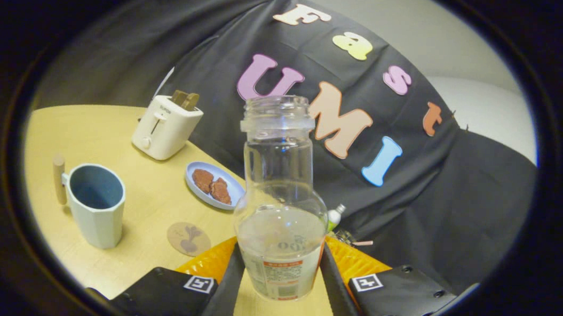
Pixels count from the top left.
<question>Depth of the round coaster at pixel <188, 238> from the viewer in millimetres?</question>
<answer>Approx. 250 millimetres</answer>
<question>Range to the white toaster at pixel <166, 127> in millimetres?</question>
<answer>Approx. 376 millimetres</answer>
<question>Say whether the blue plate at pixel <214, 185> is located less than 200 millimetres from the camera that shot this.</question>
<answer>No</answer>
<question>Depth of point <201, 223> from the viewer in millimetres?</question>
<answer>Approx. 319 millimetres</answer>
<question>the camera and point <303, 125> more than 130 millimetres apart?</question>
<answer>No</answer>
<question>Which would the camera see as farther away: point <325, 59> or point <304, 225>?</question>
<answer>Point <325, 59></answer>
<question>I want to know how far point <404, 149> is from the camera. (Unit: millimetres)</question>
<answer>Approx. 835 millimetres</answer>
